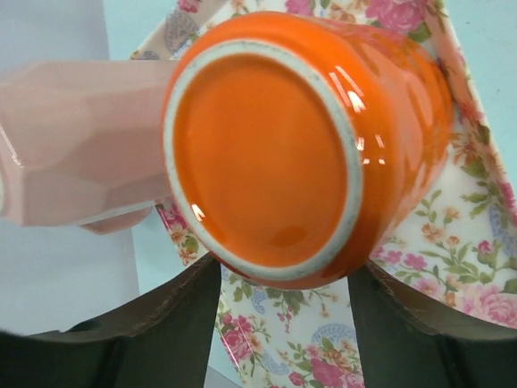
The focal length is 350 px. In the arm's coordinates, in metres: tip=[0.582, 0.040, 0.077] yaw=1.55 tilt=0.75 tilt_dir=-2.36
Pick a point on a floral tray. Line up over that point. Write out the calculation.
Floral tray: pixel (461, 249)
Spot straight below the gripper: (340, 218)
Offset right in the picture: about 0.061 m
Offset up in the picture: about -0.003 m
Picture right, in the arm's axes = (cos(yaw), sin(yaw)) = (cos(1.55), sin(1.55)) = (0.021, 1.000)
Picture up, in the arm's axes = (-sin(yaw), cos(yaw)) = (-1.000, 0.021)
Move = offset right * picture right + offset up * picture up = 0.061 * (0.021, 1.000) + (-0.003) * (-1.000, 0.021) = (0.004, 0.061) m
New position = tip + move = (0.582, 0.040) + (0.004, 0.061) = (0.586, 0.101) m
Length of the move = sqrt(0.004^2 + 0.061^2) = 0.061 m
Already lined up (within 0.02 m)? 0.061 >= 0.02, so no
